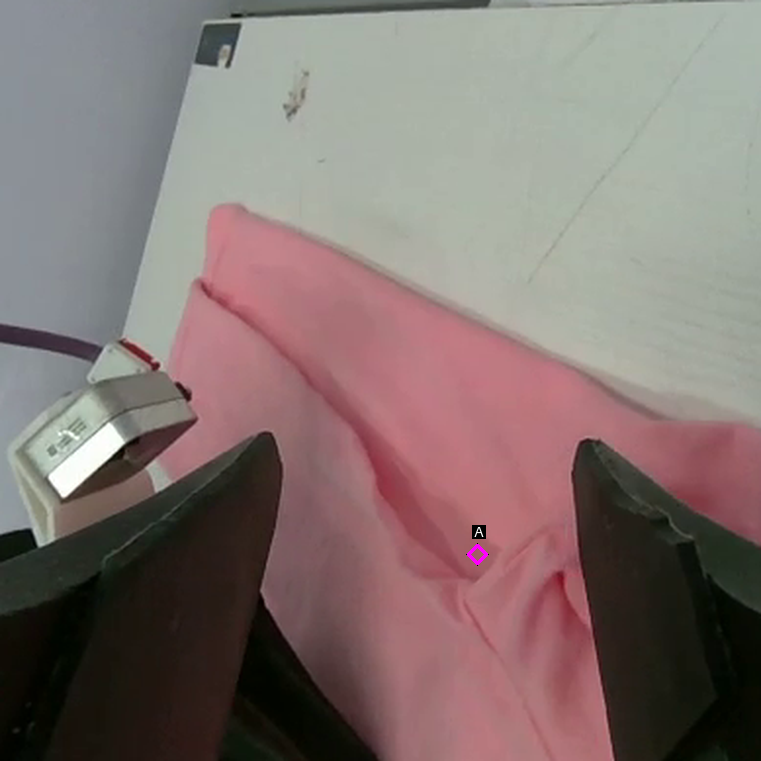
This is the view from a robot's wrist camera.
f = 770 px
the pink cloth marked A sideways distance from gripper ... Right 0.013m.
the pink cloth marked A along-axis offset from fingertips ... 0.036m.
